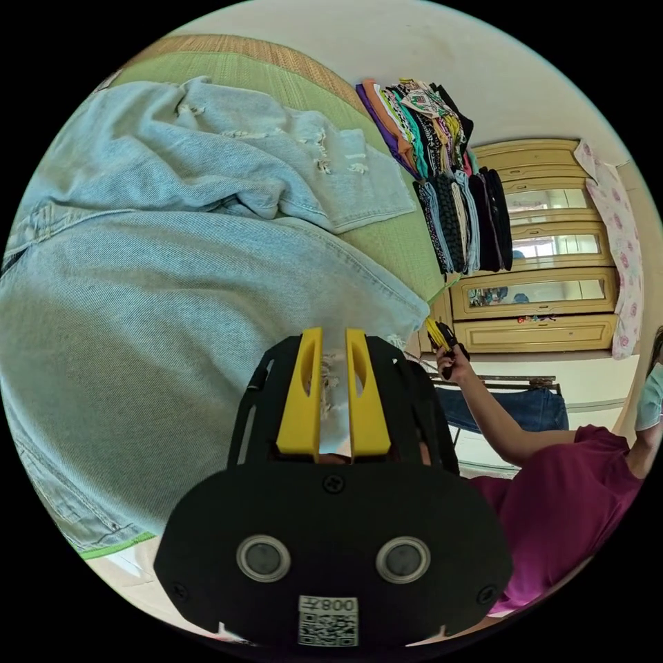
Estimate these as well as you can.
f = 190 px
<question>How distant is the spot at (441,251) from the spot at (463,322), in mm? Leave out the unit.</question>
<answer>1584</answer>
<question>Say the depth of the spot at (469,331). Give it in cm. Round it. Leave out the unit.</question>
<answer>206</answer>
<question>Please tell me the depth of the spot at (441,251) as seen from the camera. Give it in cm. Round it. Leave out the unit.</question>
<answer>88</answer>
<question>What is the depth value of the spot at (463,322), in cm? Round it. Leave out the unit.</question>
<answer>207</answer>
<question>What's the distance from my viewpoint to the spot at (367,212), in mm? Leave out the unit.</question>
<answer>428</answer>
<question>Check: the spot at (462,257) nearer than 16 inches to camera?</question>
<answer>No</answer>
